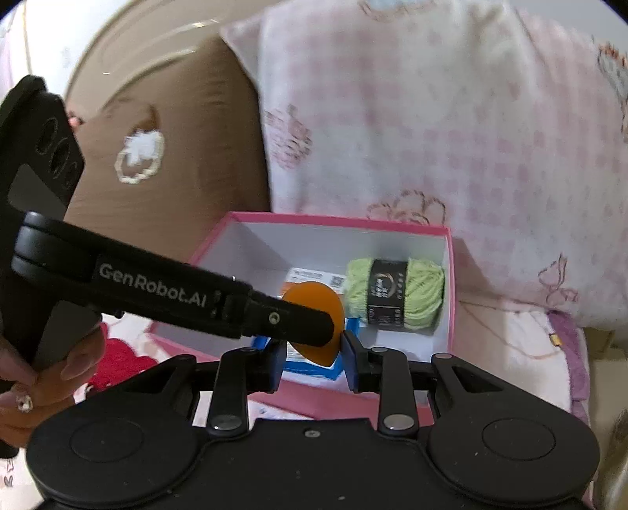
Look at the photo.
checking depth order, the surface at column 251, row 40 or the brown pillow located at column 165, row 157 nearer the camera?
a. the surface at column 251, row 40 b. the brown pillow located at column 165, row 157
a. the surface at column 251, row 40
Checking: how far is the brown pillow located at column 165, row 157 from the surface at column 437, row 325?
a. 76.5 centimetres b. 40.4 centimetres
b. 40.4 centimetres
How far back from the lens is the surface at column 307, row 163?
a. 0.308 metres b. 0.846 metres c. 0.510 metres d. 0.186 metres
a. 0.308 metres
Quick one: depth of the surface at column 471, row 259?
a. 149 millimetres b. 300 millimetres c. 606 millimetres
b. 300 millimetres
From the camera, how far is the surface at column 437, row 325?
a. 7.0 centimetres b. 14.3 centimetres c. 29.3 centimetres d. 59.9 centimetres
c. 29.3 centimetres
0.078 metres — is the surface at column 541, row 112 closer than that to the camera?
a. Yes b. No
b. No
